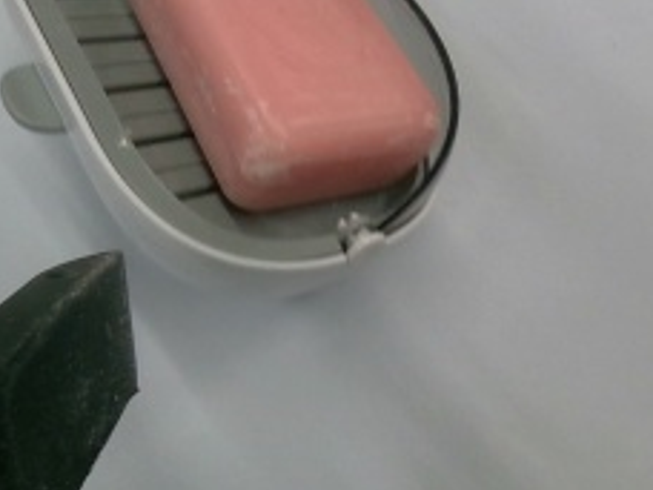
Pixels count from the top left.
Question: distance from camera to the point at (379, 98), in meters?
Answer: Approximately 0.136 meters

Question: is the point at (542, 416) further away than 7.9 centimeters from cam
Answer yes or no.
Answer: Yes

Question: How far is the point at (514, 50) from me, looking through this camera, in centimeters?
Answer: Approximately 20.8 centimeters

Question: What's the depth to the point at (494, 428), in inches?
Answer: Approximately 6.4 inches

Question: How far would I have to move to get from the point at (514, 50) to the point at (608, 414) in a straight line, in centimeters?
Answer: Approximately 12.1 centimeters

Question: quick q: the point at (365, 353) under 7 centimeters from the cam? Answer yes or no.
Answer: No

